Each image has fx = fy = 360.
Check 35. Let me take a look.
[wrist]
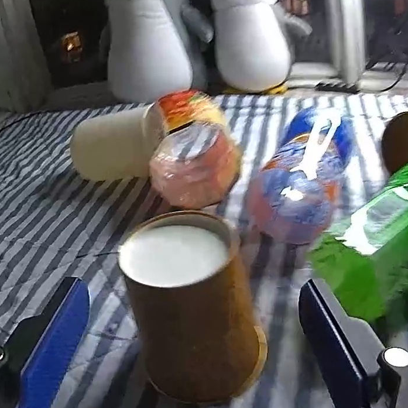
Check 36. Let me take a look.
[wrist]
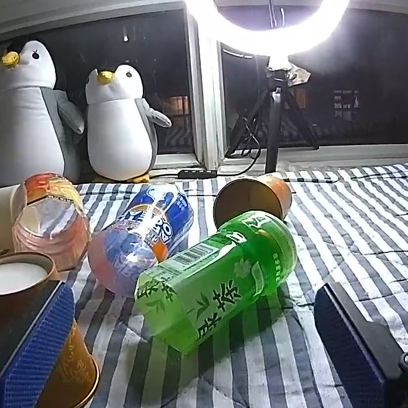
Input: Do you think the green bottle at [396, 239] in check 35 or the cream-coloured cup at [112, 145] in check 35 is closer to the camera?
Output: The green bottle
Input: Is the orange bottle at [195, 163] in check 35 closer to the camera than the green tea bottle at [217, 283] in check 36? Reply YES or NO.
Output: NO
